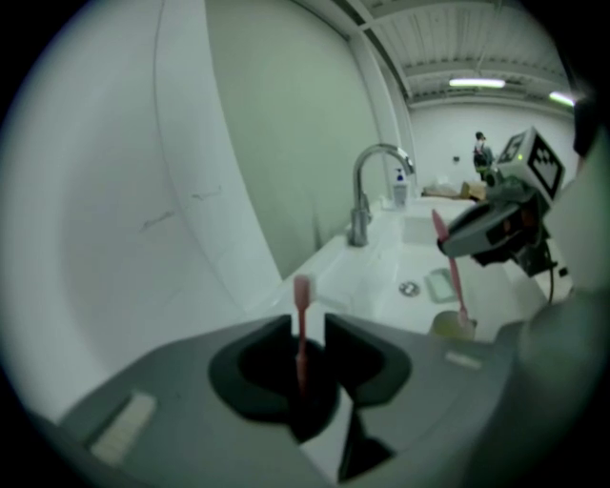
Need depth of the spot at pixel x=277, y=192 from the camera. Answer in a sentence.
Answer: Its depth is about 369 millimeters.
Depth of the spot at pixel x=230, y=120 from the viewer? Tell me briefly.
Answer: Maybe 247 millimeters.
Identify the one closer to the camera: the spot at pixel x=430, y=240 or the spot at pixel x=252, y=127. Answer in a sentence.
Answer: I'd say the spot at pixel x=252, y=127.
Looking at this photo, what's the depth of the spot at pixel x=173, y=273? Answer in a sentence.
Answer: The depth is 144 millimeters.
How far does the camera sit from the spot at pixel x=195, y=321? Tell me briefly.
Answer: 163 millimeters from the camera.
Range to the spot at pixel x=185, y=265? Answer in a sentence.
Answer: Its depth is about 154 millimeters.
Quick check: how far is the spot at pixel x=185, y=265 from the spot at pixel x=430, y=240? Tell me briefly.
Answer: 765 millimeters
